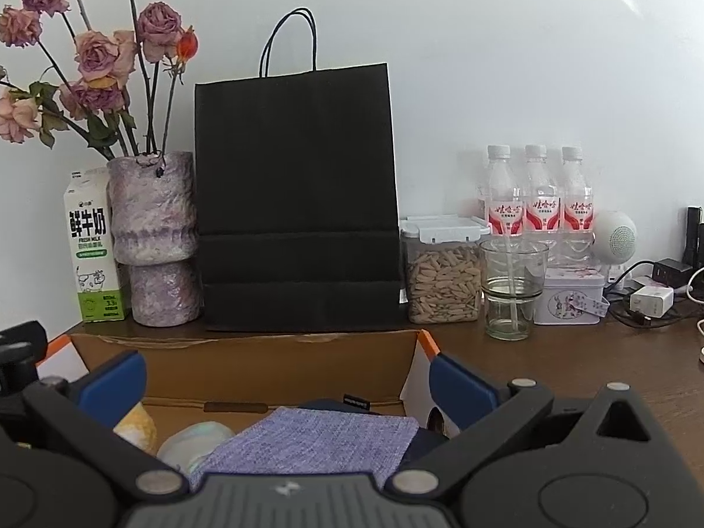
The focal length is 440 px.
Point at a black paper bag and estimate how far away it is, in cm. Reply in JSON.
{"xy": [298, 203], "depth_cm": 53.2}
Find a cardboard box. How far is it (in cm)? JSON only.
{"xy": [265, 370], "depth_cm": 36.4}
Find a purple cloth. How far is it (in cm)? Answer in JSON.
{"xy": [312, 440], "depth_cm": 23.4}
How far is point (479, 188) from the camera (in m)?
0.566
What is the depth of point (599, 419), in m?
0.065
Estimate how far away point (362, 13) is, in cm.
56.7
